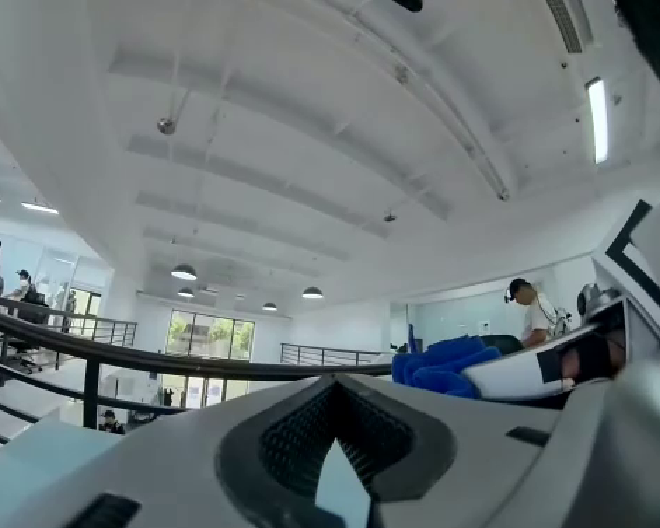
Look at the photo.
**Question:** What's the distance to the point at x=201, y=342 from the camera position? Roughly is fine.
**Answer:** Around 5.81 metres

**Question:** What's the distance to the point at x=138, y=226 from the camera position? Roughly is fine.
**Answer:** Around 3.94 metres

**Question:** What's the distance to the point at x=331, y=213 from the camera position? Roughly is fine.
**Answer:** Around 4.42 metres

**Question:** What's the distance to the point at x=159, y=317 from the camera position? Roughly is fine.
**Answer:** Around 5.18 metres

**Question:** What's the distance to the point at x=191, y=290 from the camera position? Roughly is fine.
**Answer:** Around 5.76 metres

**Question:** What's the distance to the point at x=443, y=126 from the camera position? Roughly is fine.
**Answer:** Around 2.32 metres

